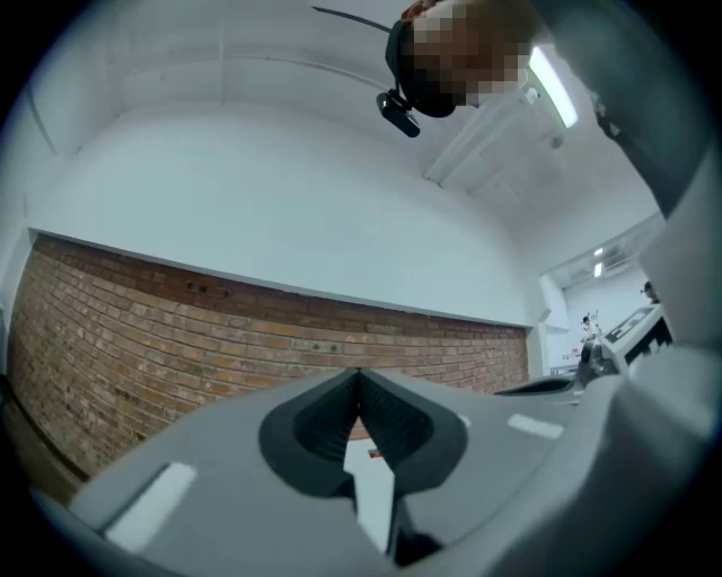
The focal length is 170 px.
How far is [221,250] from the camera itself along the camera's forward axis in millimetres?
566

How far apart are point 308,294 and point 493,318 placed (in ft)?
4.657

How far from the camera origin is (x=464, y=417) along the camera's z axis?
0.047m

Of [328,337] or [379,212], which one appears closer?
[328,337]

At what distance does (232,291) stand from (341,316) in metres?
0.524

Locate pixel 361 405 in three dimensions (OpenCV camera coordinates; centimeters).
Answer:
(0.1, 7.8, 9.9)

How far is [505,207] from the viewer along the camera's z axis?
6.604ft

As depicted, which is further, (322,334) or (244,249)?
(322,334)

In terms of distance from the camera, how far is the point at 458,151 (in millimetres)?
1152

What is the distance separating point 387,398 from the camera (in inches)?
3.02

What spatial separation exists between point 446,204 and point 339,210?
1.162 metres

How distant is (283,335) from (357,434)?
0.588 m

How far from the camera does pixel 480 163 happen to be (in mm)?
1519

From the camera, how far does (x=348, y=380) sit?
0.095 metres

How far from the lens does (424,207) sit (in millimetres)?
1228

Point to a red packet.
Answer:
(375,455)

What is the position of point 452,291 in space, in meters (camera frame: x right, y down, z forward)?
(0.615, 0.024, 1.037)

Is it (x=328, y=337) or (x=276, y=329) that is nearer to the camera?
(x=276, y=329)
